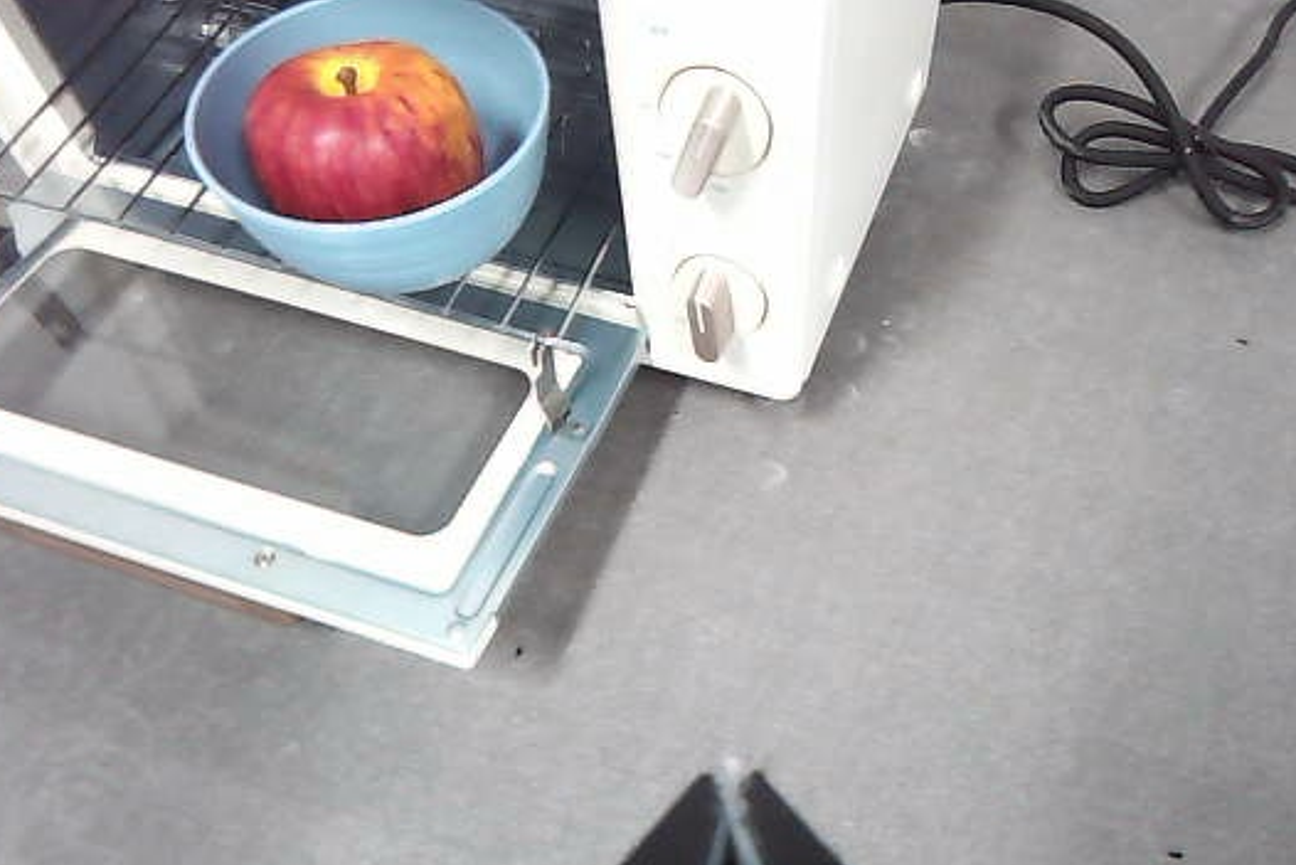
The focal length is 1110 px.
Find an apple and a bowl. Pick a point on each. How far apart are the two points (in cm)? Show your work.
Apple: at (365, 134), depth ≈ 35.2 cm
Bowl: at (422, 240), depth ≈ 35.4 cm
Gap in the image plane ≈ 3.7 cm
Depth gap = 35.4 − 35.2 = 0.2 cm
Distance = √(gap in the image plane² + depth gap²) = √(3.7² + 0.2²) = 3.7 cm
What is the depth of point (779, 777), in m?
0.405
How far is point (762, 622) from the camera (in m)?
0.438
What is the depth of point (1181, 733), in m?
0.413
